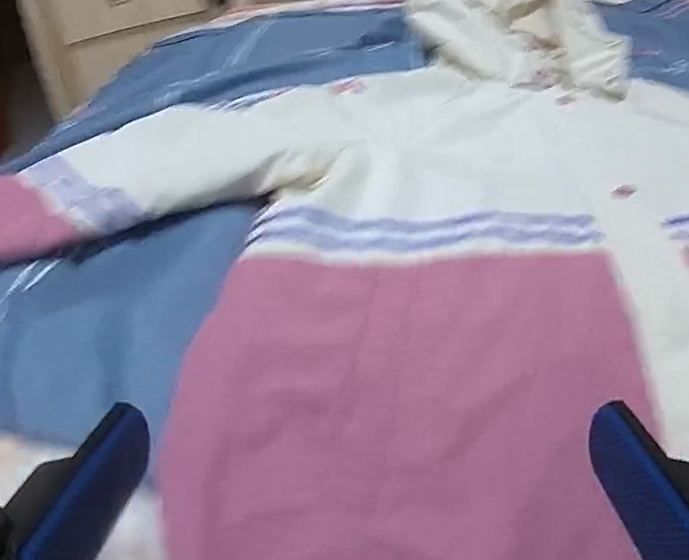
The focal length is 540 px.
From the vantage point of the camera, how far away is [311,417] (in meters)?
0.266

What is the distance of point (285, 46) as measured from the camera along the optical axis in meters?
0.799

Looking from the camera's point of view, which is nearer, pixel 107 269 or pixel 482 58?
pixel 107 269

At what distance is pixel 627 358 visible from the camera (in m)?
0.269

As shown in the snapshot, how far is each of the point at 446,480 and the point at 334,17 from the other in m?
0.905

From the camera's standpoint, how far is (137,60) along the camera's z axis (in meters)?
0.936

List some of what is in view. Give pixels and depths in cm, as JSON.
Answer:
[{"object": "blue blanket", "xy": [35, 309], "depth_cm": 35.6}]

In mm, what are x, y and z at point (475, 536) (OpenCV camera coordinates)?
(60, 120, 224)

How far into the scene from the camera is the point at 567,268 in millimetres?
316

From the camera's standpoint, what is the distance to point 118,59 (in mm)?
1316

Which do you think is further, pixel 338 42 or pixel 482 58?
pixel 338 42

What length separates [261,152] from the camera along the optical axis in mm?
414

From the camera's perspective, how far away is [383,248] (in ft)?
1.136

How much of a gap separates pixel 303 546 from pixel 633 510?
0.596 ft

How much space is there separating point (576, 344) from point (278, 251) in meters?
0.189

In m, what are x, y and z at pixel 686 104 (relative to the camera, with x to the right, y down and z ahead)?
(0.395, -0.200, 0.505)

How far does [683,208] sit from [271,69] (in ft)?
1.627

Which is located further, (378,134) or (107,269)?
(378,134)
